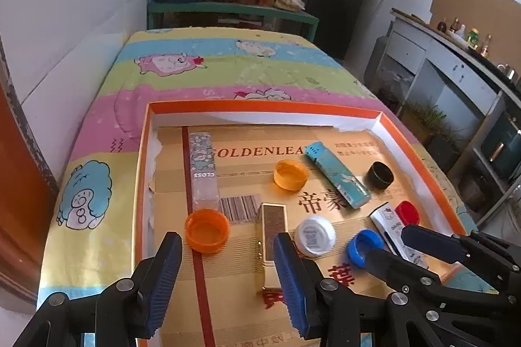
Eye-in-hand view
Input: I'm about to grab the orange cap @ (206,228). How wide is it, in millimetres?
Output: 30 millimetres.
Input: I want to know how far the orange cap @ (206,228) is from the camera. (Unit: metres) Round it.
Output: 0.16 metres.
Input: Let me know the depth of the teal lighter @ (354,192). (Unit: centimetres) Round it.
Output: 19 centimetres.
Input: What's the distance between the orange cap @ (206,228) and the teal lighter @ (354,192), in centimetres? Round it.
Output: 13 centimetres.
